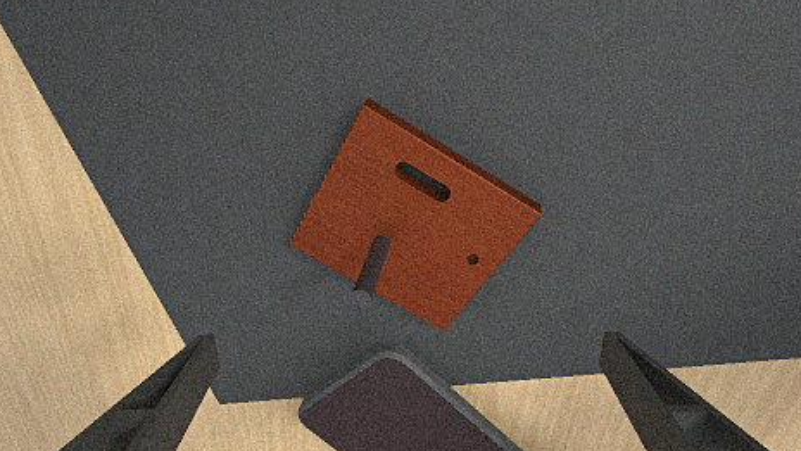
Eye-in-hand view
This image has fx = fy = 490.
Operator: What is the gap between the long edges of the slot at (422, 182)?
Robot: ~0.6 centimetres
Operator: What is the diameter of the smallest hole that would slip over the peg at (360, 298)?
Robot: ~0.6 centimetres
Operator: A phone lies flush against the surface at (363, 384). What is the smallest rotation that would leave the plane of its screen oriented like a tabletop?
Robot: ~0 deg
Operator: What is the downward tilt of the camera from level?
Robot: ~61 deg
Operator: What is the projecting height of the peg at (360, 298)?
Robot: ~3.4 centimetres
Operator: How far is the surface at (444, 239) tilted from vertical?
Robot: ~90 deg
